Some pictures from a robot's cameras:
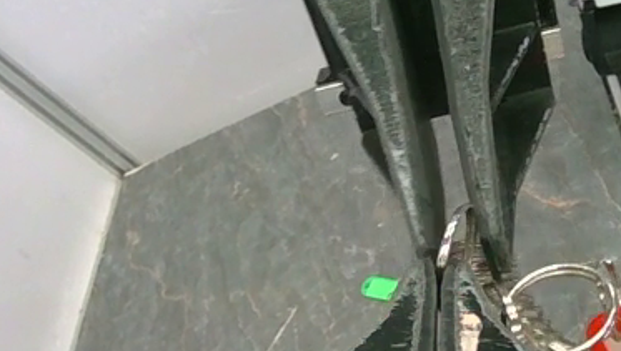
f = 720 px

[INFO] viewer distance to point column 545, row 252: 621 mm
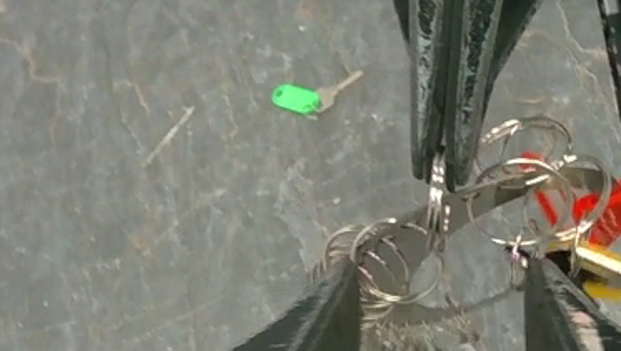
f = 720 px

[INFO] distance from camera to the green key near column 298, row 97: 640 mm
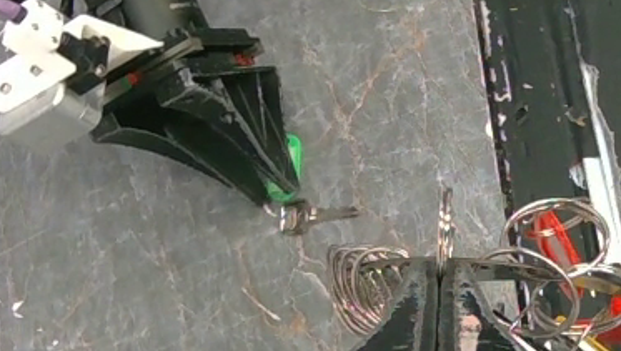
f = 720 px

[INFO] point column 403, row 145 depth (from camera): 472 mm
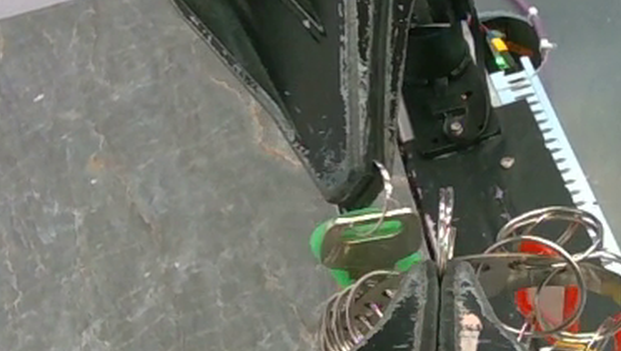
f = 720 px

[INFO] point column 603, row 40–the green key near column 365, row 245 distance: 525 mm
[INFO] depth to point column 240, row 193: 620 mm
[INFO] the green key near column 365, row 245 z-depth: 167 mm
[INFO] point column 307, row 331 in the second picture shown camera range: 107 mm
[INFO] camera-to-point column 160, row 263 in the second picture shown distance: 615 mm
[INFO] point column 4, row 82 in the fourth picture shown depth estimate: 801 mm
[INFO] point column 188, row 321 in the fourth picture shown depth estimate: 558 mm
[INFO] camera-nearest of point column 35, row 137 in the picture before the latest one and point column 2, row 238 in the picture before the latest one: point column 35, row 137 in the picture before the latest one
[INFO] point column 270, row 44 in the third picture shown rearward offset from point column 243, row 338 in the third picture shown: 82 mm
